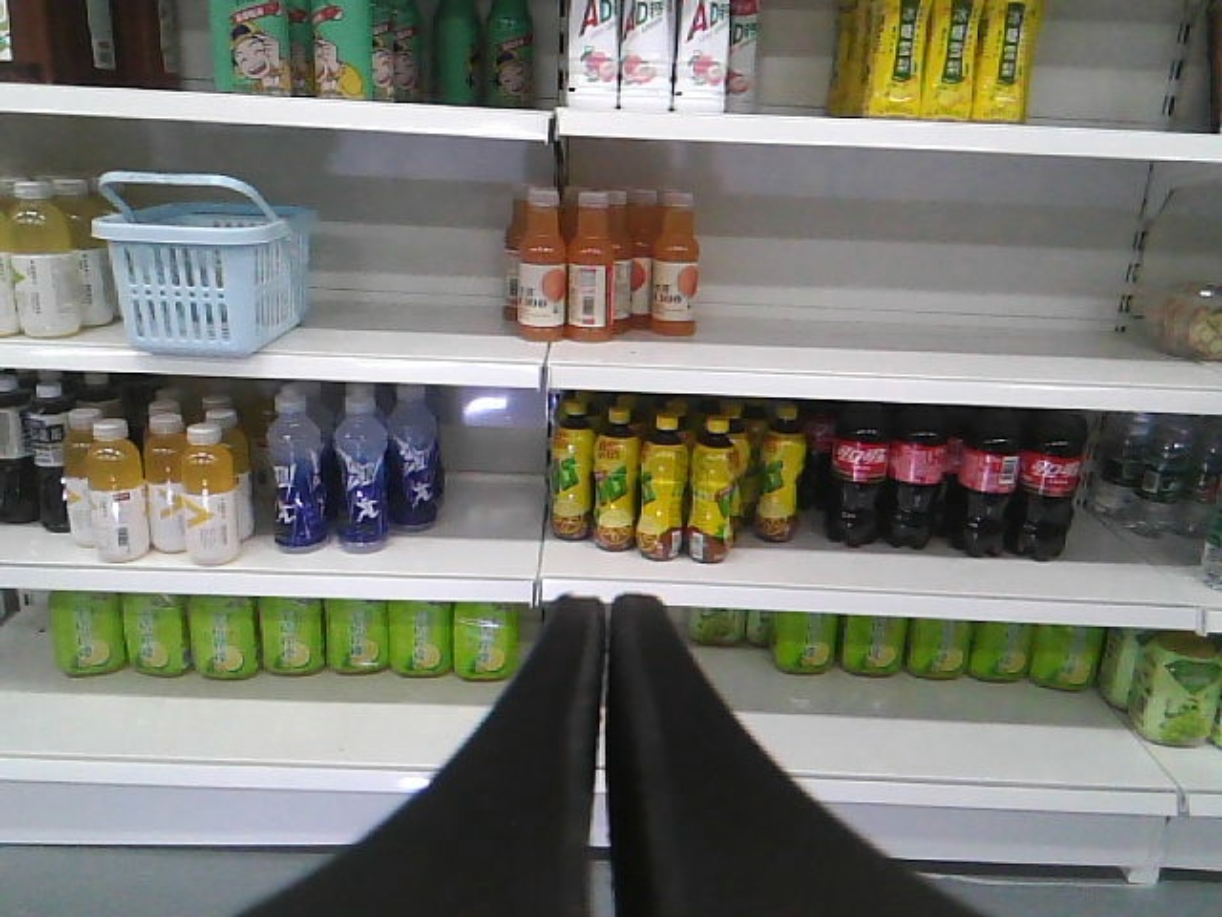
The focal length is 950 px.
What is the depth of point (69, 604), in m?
1.384
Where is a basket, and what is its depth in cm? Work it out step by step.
Pixel: (210, 276)
Edges: (112, 261), (306, 268)
Span in the image = sqrt((306 - 112)^2 + (268 - 261)^2) = 194 px
True span ≈ 24.3 cm
Depth = focal length * true span / span in the image = 950 * 24.3 / 194 = 119.0 cm
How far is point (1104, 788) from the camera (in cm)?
115.0
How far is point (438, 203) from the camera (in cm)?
144.3
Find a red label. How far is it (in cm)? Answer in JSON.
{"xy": [1051, 476], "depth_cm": 132.0}
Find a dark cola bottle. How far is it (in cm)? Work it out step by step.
Pixel: (1054, 438)
Edges: (1020, 479), (1076, 491)
Span in the image = sqrt((1076 - 1020)^2 + (491 - 479)^2) = 57 px
True span ≈ 7.8 cm
Depth = focal length * true span / span in the image = 950 * 7.8 / 57 = 130.0 cm
